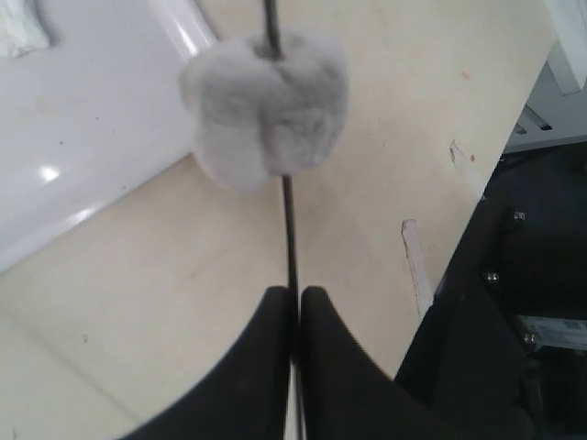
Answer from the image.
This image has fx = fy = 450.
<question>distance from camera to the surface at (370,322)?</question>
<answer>30.0 centimetres</answer>
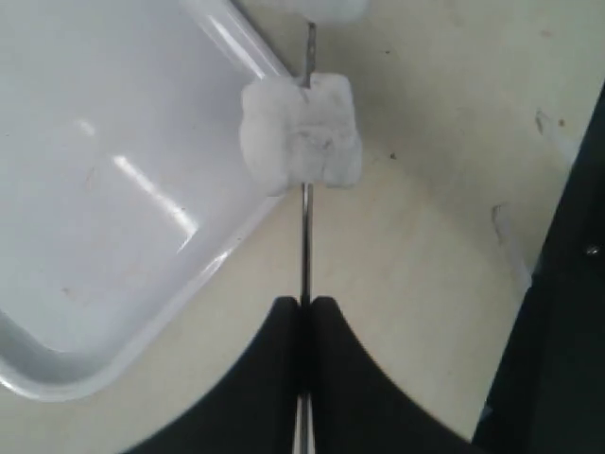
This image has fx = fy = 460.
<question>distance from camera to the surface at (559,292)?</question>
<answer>35.3 centimetres</answer>
